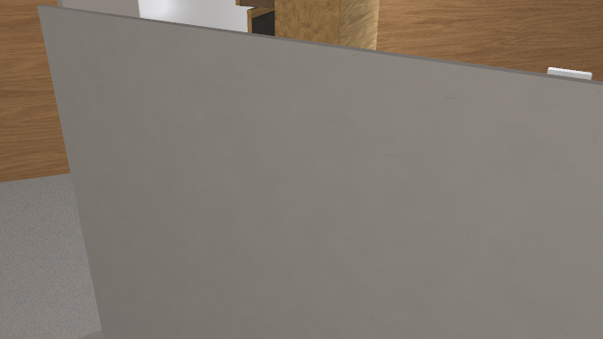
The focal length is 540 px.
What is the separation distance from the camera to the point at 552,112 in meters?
0.761

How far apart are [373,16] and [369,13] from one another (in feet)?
0.161

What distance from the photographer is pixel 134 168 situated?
1302 millimetres

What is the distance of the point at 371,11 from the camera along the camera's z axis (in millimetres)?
1466

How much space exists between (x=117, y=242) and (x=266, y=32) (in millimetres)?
701

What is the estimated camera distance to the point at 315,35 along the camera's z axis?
1.290 m

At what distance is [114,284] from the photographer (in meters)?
1.561

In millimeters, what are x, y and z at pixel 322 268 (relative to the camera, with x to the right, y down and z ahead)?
(43, 203, 1103)

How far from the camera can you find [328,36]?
1.278 m

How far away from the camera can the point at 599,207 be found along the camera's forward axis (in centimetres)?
77.8

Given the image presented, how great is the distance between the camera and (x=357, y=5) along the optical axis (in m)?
1.348

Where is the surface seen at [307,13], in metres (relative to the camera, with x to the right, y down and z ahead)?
(0.014, -0.374, 1.275)

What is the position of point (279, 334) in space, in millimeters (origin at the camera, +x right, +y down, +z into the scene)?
(-52, 385, 1255)

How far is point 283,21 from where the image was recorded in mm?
1308
